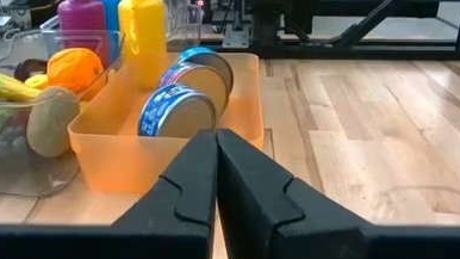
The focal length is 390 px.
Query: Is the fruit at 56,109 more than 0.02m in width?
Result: yep
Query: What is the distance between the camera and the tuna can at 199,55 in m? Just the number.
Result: 0.508
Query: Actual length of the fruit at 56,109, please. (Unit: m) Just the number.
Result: 0.070
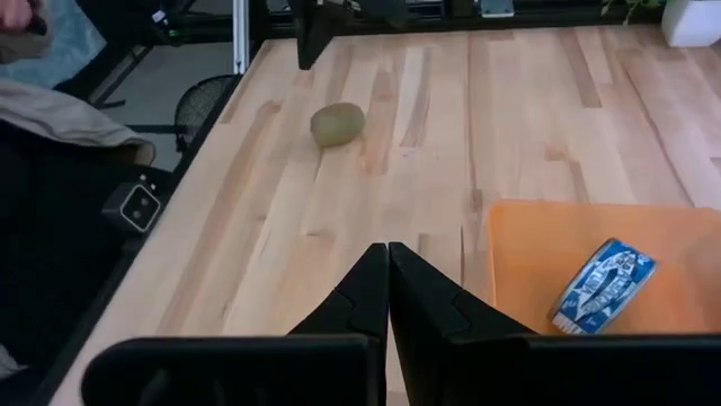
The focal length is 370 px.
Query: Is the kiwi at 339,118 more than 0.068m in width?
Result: nope
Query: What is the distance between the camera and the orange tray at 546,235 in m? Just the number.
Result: 0.339
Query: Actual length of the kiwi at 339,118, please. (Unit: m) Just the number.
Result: 0.072
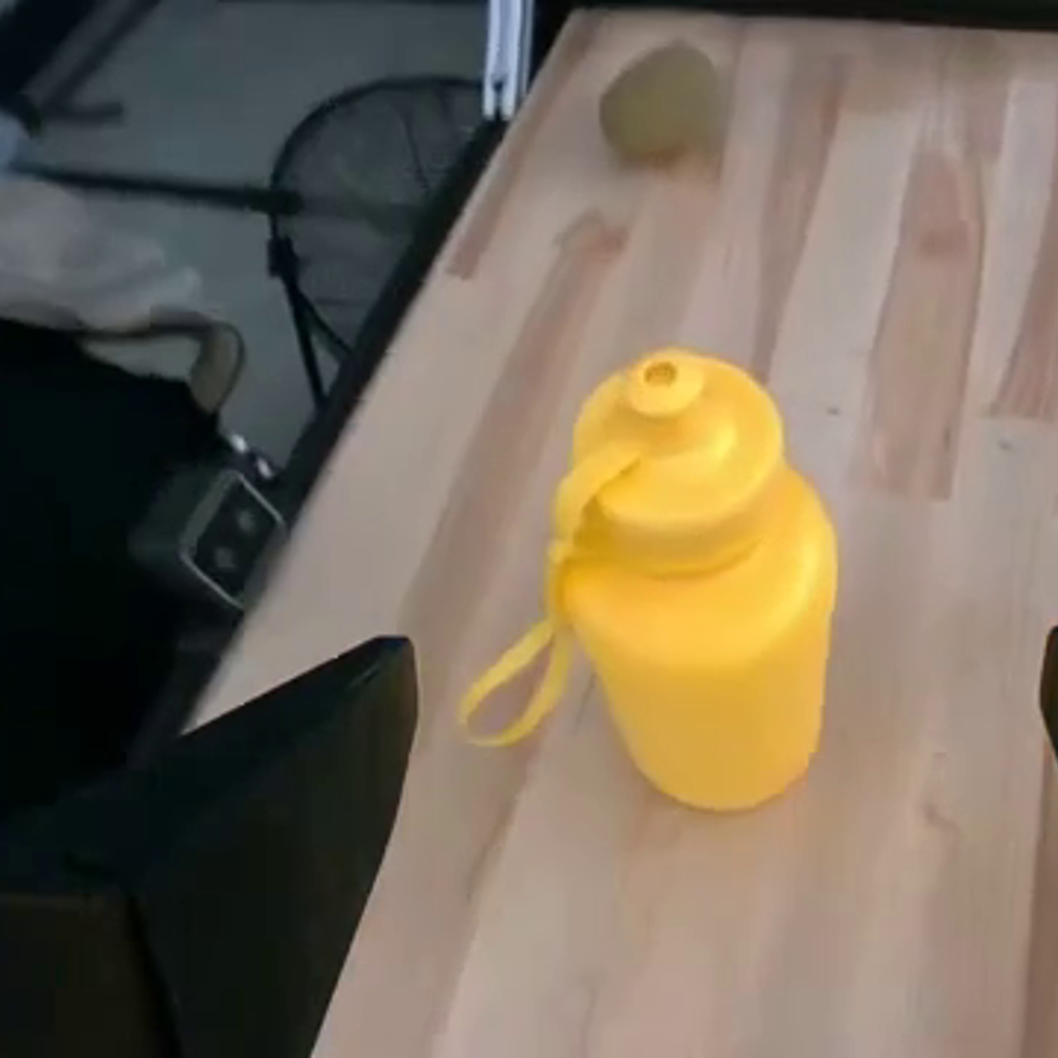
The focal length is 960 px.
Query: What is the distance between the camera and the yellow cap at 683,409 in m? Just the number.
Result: 0.189
